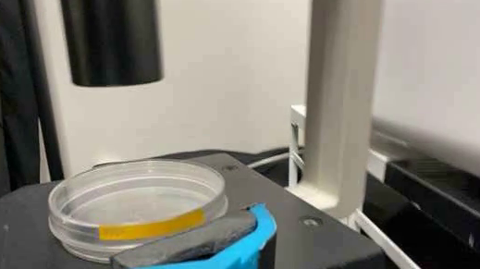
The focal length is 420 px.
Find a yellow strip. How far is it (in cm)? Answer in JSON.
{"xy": [150, 226], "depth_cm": 18.8}
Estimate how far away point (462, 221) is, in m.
0.27
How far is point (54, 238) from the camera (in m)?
0.21
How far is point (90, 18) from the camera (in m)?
0.17
